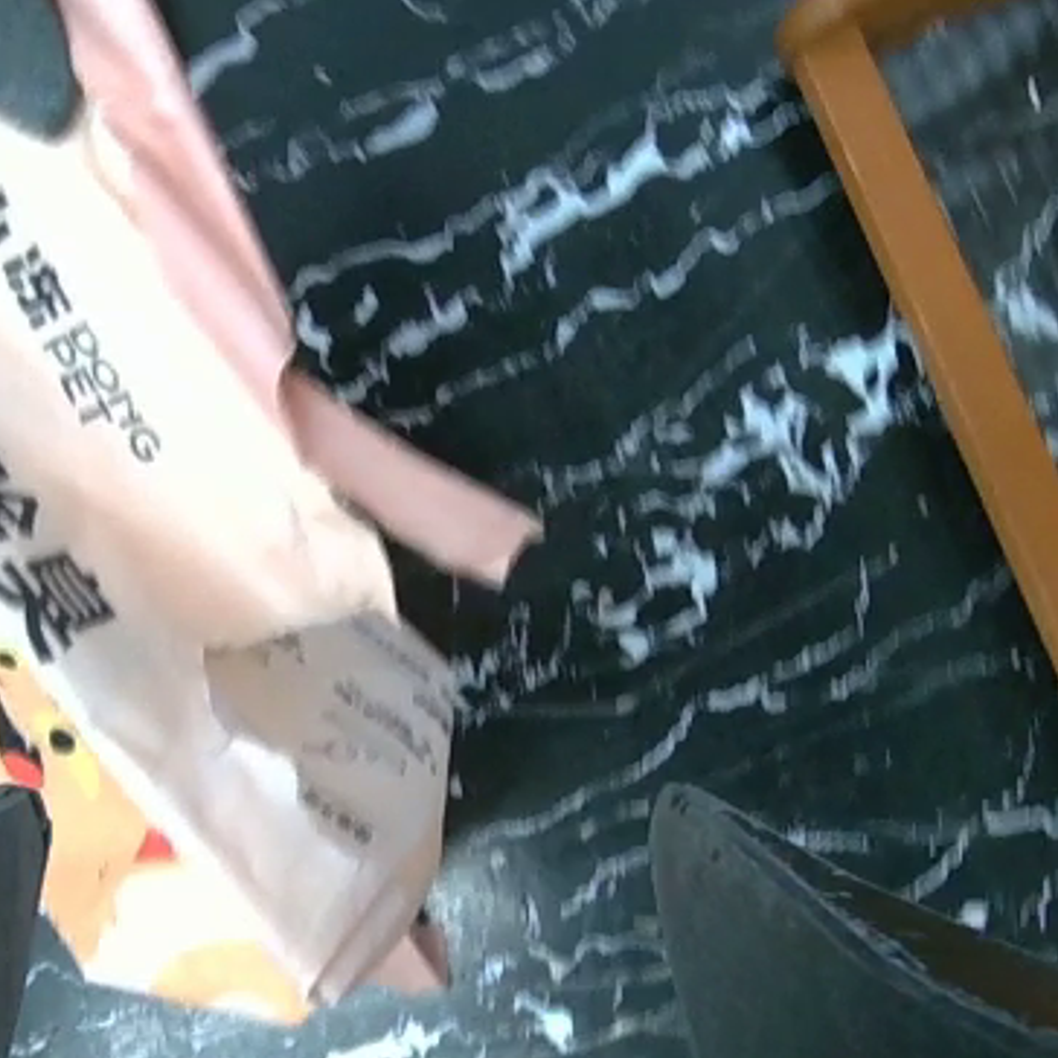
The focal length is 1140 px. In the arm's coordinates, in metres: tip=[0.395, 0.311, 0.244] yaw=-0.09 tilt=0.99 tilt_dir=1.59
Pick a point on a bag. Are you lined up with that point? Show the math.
Bag: pixel (68, 469)
Spot straight below the gripper: (447, 811)
Gap right in the image ≈ -0.077 m
Gap up in the image ≈ 0.074 m
Image right, in the arm's axes = (cos(yaw), sin(yaw)) = (cos(-0.09), sin(-0.09)) = (0.996, -0.090)
Image up, in the arm's axes = (-sin(yaw), cos(yaw)) = (0.090, 0.996)
Move = gap right * image right + gap up * image up = -0.077 * (0.996, -0.090) + 0.074 * (0.090, 0.996) = (-0.070, 0.081) m
Target = tip + move = (0.395, 0.311) + (-0.070, 0.081) = (0.325, 0.392) m
Distance to move = sqrt((-0.070)^2 + 0.081^2) = 0.107 m
Lined up (within 0.02 m)? 0.107 >= 0.02, so no
